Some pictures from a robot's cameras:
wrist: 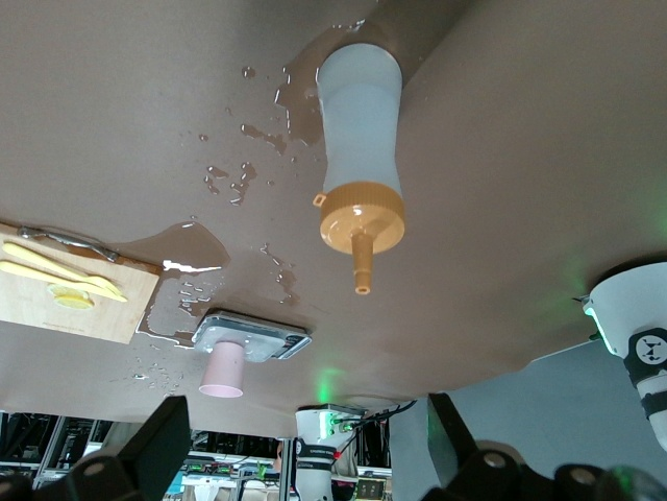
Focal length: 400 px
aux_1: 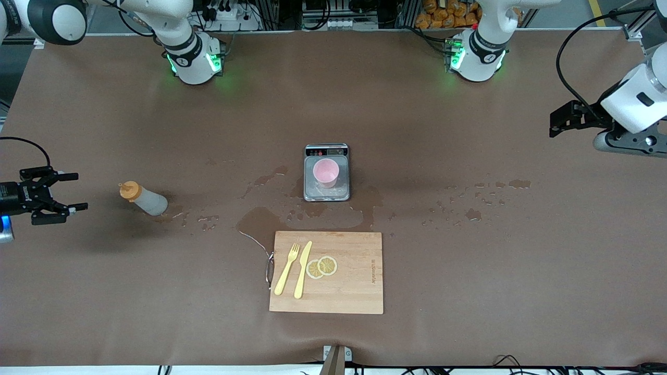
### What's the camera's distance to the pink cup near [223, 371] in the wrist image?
0.697 m

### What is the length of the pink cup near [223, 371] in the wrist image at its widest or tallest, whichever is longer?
0.098 m

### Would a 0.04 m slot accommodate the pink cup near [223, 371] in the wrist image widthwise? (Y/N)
N

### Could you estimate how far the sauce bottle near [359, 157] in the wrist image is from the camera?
0.252 m

